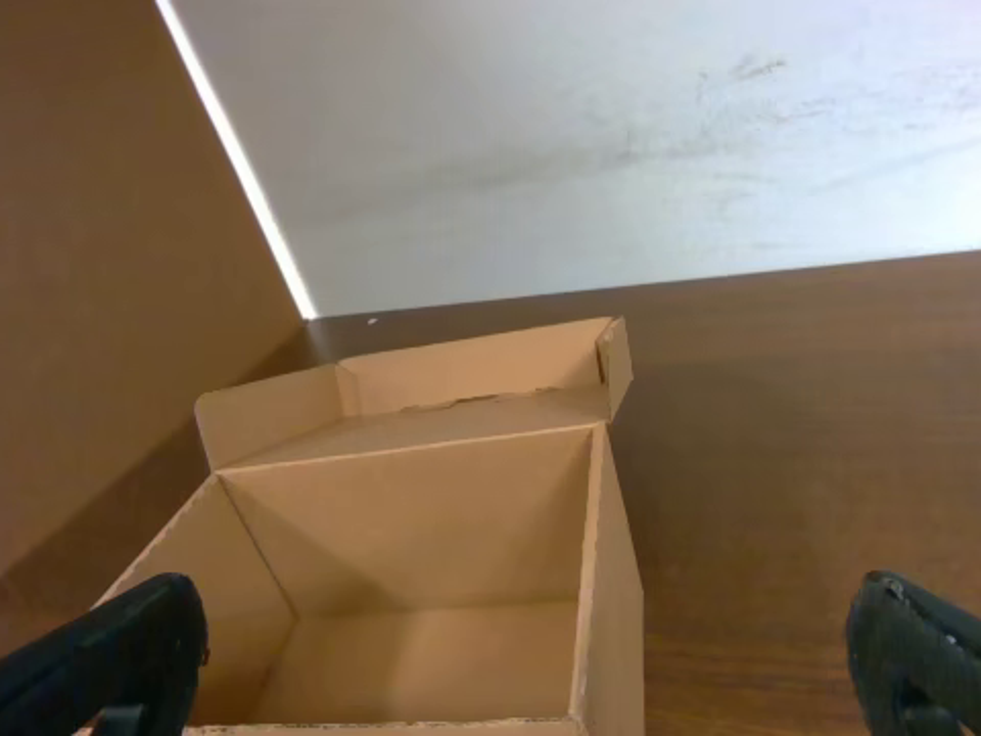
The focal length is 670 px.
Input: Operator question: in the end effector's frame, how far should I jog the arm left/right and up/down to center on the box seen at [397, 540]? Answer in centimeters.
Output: left 6.5 cm; down 14.2 cm
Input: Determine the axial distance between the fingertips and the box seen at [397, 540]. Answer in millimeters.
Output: about 179 mm
